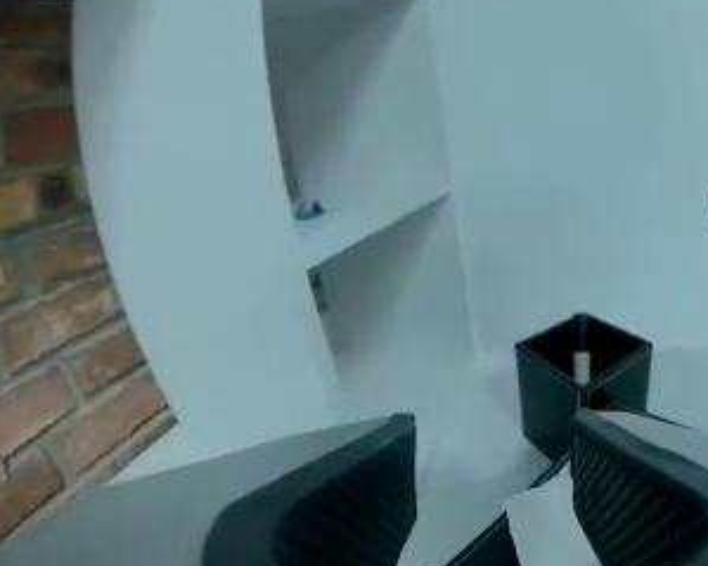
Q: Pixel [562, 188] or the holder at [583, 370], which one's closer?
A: The closer one is the holder at [583, 370].
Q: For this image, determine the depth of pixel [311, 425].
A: Roughly 24.6 centimetres.
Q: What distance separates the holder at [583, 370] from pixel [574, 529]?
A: Just about 17.4 centimetres.
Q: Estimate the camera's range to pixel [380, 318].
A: Around 51.7 centimetres.
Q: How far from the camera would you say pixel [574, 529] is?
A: Pixel [574, 529] sits about 13.5 centimetres away.
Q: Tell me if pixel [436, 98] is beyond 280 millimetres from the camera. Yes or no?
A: Yes.
